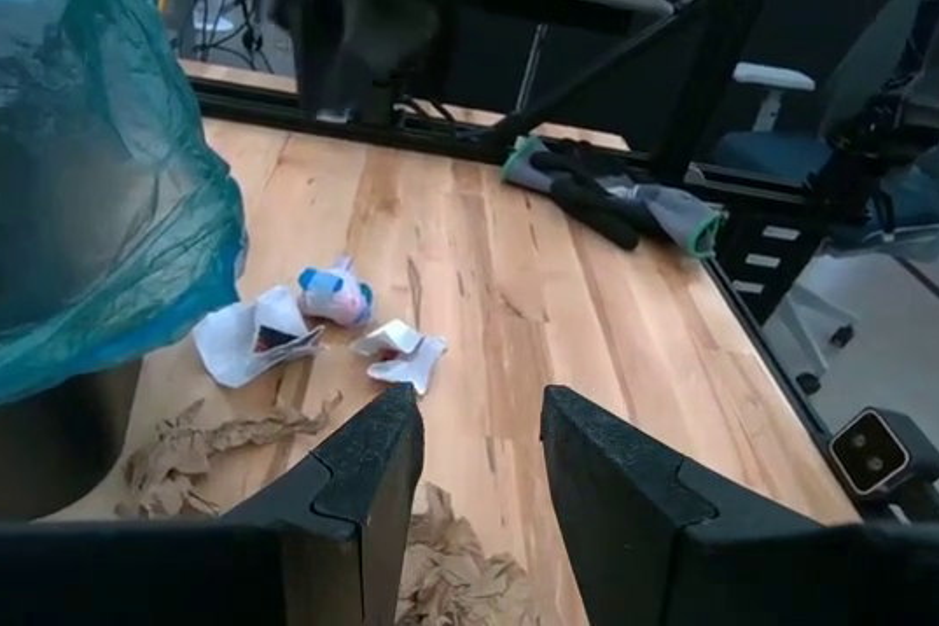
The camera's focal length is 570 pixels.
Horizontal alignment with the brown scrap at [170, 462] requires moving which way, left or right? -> left
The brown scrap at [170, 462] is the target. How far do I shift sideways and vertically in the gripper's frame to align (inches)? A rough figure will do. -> left 5, then down 4
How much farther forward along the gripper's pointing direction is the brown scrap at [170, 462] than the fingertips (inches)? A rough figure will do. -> 5
